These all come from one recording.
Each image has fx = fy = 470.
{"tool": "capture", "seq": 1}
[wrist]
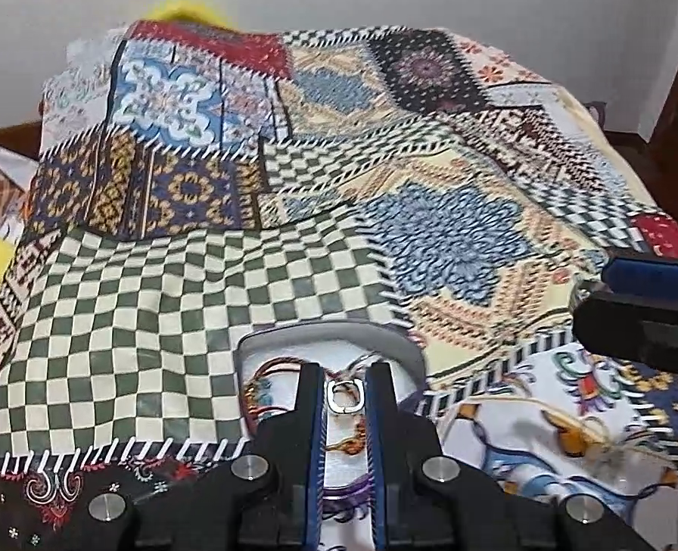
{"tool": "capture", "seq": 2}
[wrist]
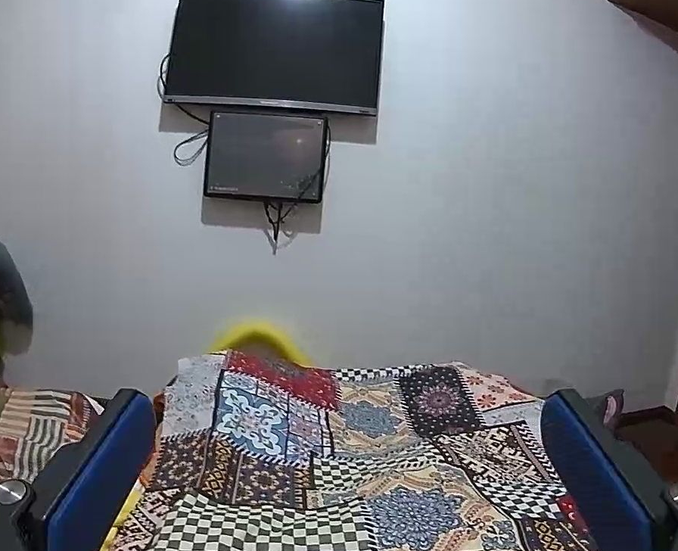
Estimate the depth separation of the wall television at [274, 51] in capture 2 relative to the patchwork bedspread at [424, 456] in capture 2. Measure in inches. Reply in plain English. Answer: 29.4 inches farther.
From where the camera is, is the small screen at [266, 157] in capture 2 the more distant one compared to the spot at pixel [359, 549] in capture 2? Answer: Yep
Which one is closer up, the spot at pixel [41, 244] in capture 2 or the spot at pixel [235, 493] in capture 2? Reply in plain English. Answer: the spot at pixel [235, 493] in capture 2
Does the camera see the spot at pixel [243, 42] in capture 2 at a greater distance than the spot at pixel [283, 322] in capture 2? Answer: Nope
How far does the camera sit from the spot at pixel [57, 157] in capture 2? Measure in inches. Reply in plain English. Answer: Estimated at 57.0 inches.
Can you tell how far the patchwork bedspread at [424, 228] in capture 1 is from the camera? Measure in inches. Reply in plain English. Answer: Depth: 13.7 inches.
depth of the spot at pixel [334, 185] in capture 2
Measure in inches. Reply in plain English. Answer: I'd estimate 63.0 inches.
